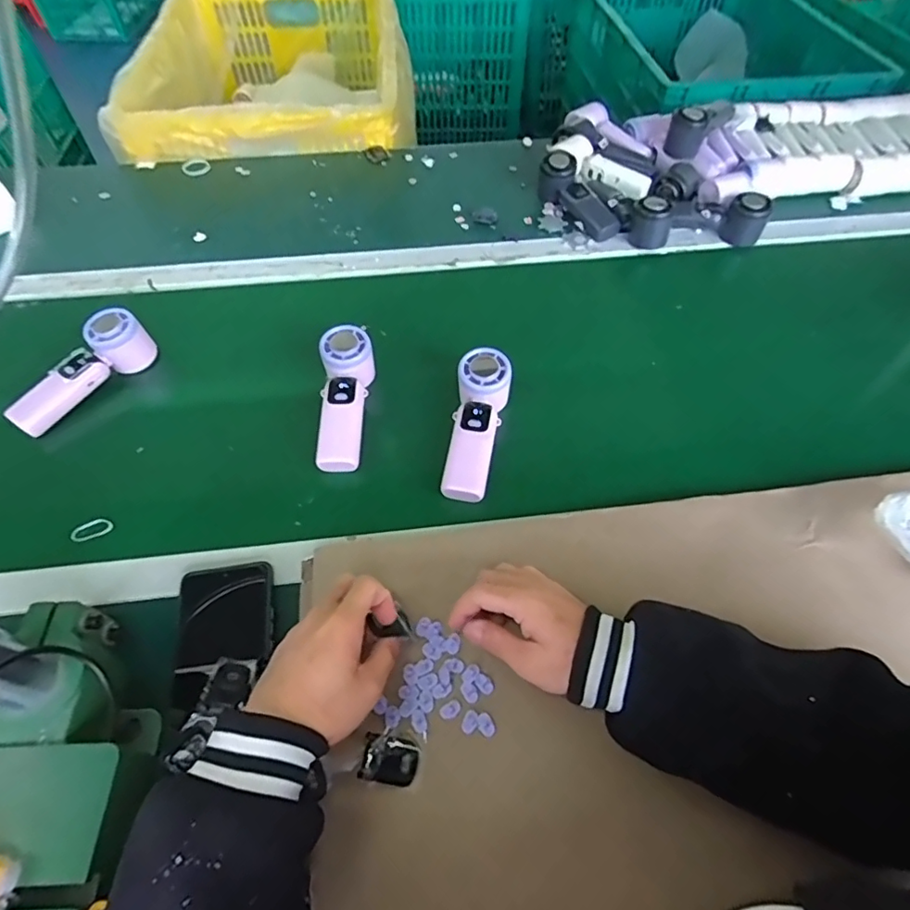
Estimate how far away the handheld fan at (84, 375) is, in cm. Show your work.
Endpoints: (5, 417), (143, 326)
True size ~ 18.4 cm
Size in pixels = sqrt((143 - 5)**2 + (417 - 326)**2) = 165 px
Focal length ~ 540 px
Depth = focal length * true size / size in pixels = 540 * 18.4 / 165 = 60.2 cm
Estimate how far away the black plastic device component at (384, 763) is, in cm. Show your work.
Endpoints: (362, 753), (418, 766)
True size ~ 4.2 cm
Size in pixels = sqrt((418 - 362)**2 + (766 - 753)**2) = 57 px
Depth = focal length * true size / size in pixels = 540 * 4.2 / 57 = 39.8 cm
